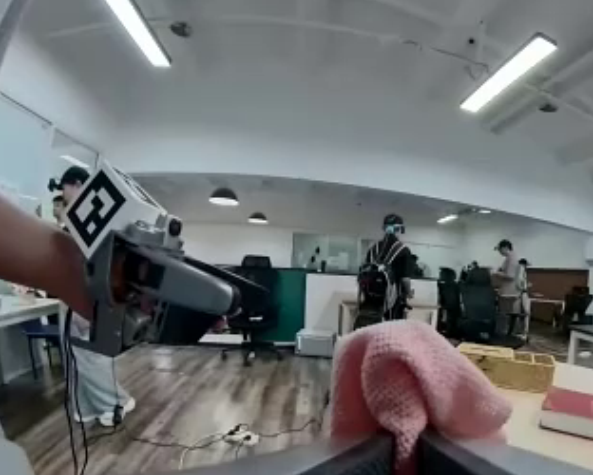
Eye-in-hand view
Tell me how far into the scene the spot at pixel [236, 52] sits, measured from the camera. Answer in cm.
Approx. 369.7 cm.
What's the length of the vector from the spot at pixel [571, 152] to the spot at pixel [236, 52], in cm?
Approx. 530.7 cm.
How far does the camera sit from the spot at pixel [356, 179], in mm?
Approx. 3809 mm.
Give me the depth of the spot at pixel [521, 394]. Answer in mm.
Approx. 551 mm.
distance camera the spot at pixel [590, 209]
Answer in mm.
Approx. 3517 mm.
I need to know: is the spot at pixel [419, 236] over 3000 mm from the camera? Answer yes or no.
Yes.
